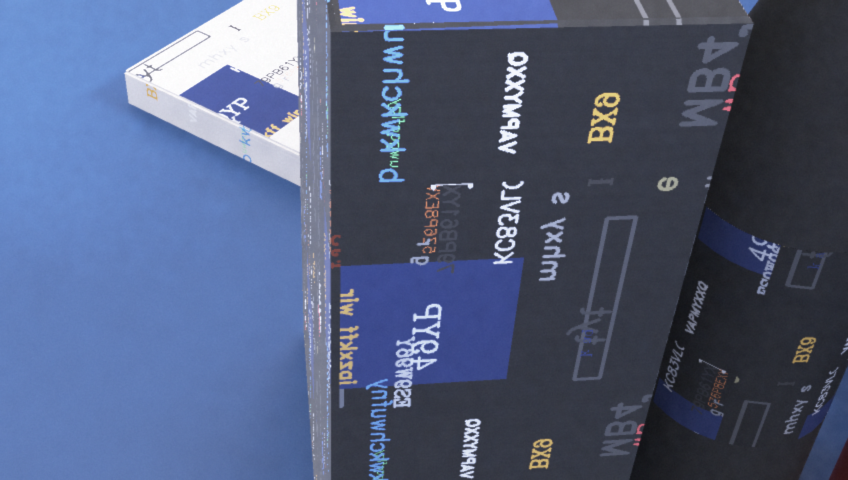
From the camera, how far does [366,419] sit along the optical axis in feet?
0.748

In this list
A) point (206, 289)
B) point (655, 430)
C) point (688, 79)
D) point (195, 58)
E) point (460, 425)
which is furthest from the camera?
point (195, 58)

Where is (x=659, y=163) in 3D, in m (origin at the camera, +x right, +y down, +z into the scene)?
(0.039, -0.013, 0.194)

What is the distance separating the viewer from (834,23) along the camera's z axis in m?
0.260

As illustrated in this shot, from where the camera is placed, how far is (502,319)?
214 millimetres

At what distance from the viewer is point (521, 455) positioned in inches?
9.52

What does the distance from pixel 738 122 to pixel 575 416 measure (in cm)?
8.9

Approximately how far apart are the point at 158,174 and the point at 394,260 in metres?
0.298

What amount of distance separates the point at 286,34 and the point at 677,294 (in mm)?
353

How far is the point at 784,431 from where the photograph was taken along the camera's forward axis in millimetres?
332

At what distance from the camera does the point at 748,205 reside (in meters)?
0.285

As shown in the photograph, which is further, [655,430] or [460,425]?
[655,430]

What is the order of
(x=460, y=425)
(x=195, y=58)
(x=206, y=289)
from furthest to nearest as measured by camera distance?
(x=195, y=58), (x=206, y=289), (x=460, y=425)

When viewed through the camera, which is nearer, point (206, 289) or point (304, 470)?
point (304, 470)

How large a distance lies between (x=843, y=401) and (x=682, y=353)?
0.360 feet

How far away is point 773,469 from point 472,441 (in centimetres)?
14.5

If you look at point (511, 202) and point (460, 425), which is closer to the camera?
point (511, 202)

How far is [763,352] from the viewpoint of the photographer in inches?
12.19

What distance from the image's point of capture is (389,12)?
17.3 centimetres

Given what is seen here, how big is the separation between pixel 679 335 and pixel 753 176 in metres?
0.061

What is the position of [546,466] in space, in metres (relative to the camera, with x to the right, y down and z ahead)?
(0.026, 0.048, 0.245)

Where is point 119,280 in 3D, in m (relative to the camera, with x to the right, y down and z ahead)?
(-0.113, 0.015, 0.430)

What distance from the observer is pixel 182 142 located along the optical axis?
496 mm
